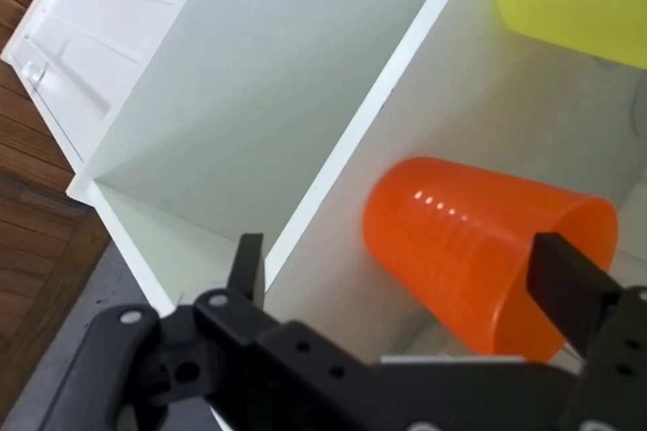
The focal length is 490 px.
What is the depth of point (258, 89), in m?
0.456
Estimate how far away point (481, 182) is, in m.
0.204
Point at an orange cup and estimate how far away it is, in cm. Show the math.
Location: (457, 215)
Opposite edges: (464, 341), (503, 174)
Size in pixels = √((503 − 464)² + (341 − 174)²) = 171 px
Physical size ≈ 7.1 cm
Depth = focal length × physical size ÷ size in pixels = 490 × 7.1 ÷ 171 = 20.3 cm
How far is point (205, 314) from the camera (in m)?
0.109
